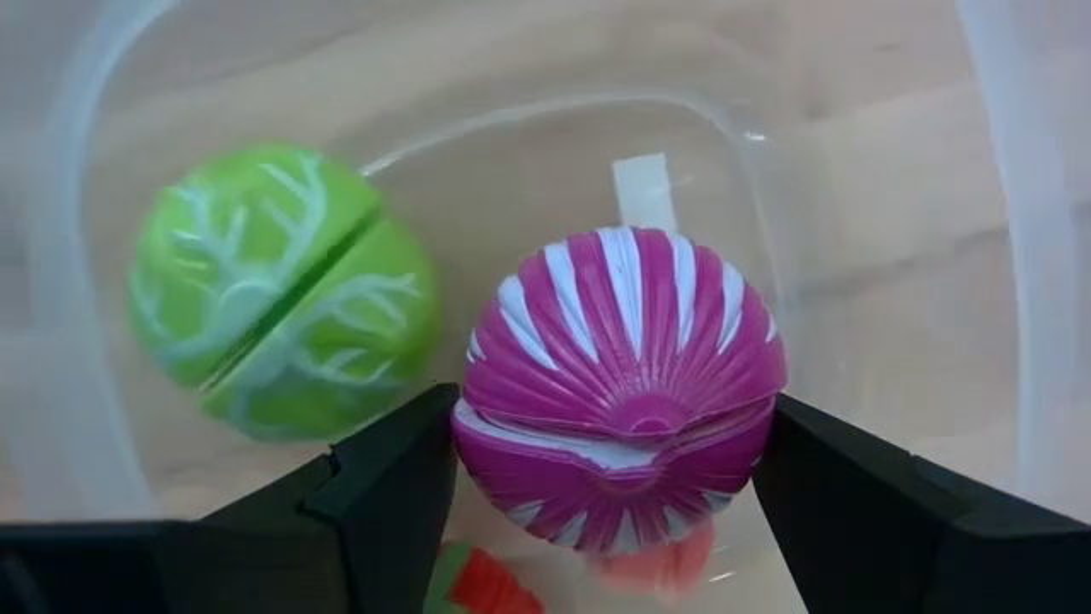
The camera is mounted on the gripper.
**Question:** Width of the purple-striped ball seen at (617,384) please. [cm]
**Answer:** ~4.8 centimetres

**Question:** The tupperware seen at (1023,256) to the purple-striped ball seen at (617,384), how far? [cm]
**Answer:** ~13.0 centimetres

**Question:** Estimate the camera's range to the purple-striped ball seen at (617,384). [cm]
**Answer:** ~7.6 centimetres

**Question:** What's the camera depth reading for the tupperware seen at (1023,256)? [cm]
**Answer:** ~13.9 centimetres

